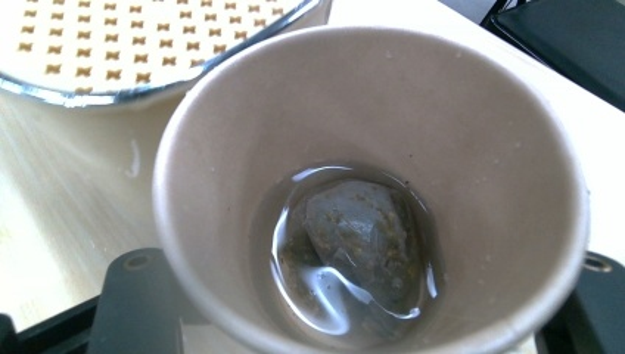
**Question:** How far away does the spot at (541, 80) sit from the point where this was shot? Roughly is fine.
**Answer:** about 30 cm

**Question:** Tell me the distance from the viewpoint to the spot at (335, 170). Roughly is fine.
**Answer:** about 15 cm

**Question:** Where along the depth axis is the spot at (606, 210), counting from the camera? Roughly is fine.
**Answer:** about 23 cm

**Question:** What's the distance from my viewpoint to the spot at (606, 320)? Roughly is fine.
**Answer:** about 5 cm

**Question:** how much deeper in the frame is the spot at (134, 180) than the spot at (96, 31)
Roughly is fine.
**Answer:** about 8 cm

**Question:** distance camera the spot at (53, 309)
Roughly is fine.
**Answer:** about 17 cm

